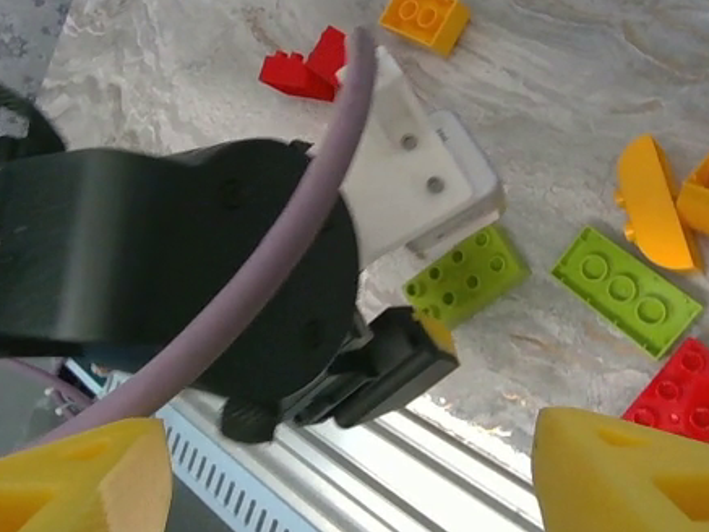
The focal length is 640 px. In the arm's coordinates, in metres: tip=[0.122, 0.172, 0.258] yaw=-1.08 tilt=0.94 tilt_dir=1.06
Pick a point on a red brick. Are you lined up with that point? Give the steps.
Red brick: at (698, 383)
Going straight down, the gripper lands at: (670, 410)
Offset right in the image ≈ 0.012 m
Offset up in the image ≈ 0.010 m
Image right, in the arm's axes = (cos(yaw), sin(yaw)) = (cos(-1.08), sin(-1.08)) = (0.471, -0.882)
Image up, in the arm's axes = (-sin(yaw), cos(yaw)) = (0.882, 0.471)
Move = offset right × image right + offset up × image up = 0.012 × (0.471, -0.882) + 0.010 × (0.882, 0.471) = (0.014, -0.006) m
Target = tip + move = (0.122, 0.172) + (0.014, -0.006) = (0.136, 0.166) m
Distance to move = √(0.014² + (-0.006)²) = 0.015 m
Lined up (within 0.02 m)? 0.015 < 0.02, so yes
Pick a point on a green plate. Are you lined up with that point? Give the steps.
Green plate: at (628, 289)
Going straight down, the gripper lands at: (670, 410)
Offset right in the image ≈ -0.011 m
Offset up in the image ≈ 0.055 m
Image right, in the arm's axes = (cos(yaw), sin(yaw)) = (cos(-1.08), sin(-1.08)) = (0.471, -0.882)
Image up, in the arm's axes = (-sin(yaw), cos(yaw)) = (0.882, 0.471)
Move = offset right × image right + offset up × image up = -0.011 × (0.471, -0.882) + 0.055 × (0.882, 0.471) = (0.043, 0.036) m
Target = tip + move = (0.122, 0.172) + (0.043, 0.036) = (0.165, 0.208) m
Distance to move = √(0.043² + 0.036²) = 0.056 m
Lined up (within 0.02 m)? 0.056 ≥ 0.02, so no
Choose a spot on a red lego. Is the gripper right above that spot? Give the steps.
Red lego: at (305, 70)
Going straight down, the gripper lands at: (670, 410)
Offset right in the image ≈ -0.187 m
Offset up in the image ≈ 0.219 m
Image right, in the arm's axes = (cos(yaw), sin(yaw)) = (cos(-1.08), sin(-1.08)) = (0.471, -0.882)
Image up, in the arm's axes = (-sin(yaw), cos(yaw)) = (0.882, 0.471)
Move = offset right × image right + offset up × image up = -0.187 × (0.471, -0.882) + 0.219 × (0.882, 0.471) = (0.105, 0.268) m
Target = tip + move = (0.122, 0.172) + (0.105, 0.268) = (0.227, 0.440) m
Distance to move = √(0.105² + 0.268²) = 0.288 m
Lined up (within 0.02 m)? 0.288 ≥ 0.02, so no
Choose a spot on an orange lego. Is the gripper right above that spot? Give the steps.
Orange lego: at (422, 17)
Going straight down, the gripper lands at: (670, 410)
Offset right in the image ≈ -0.101 m
Offset up in the image ≈ 0.231 m
Image right, in the arm's axes = (cos(yaw), sin(yaw)) = (cos(-1.08), sin(-1.08)) = (0.471, -0.882)
Image up, in the arm's axes = (-sin(yaw), cos(yaw)) = (0.882, 0.471)
Move = offset right × image right + offset up × image up = -0.101 × (0.471, -0.882) + 0.231 × (0.882, 0.471) = (0.156, 0.198) m
Target = tip + move = (0.122, 0.172) + (0.156, 0.198) = (0.278, 0.370) m
Distance to move = √(0.156² + 0.198²) = 0.252 m
Lined up (within 0.02 m)? 0.252 ≥ 0.02, so no
